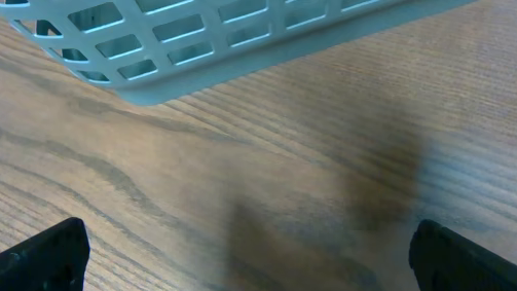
Query: What left-right and up-down translation of the end effector aligns it with the basket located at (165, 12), leaving depth alone?
1. left by 3.9 cm, up by 4.8 cm
2. right by 3.9 cm, up by 4.8 cm
3. left by 3.9 cm, down by 4.8 cm
4. right by 3.9 cm, down by 4.8 cm
Result: 1.
